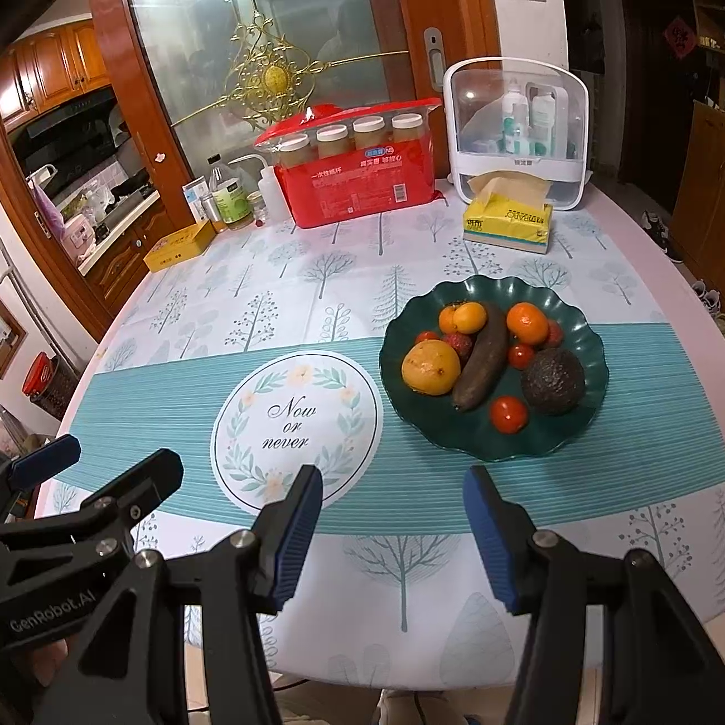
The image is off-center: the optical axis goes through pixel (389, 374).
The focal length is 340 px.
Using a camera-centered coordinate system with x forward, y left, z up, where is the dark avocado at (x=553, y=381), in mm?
[269, -138, 2]
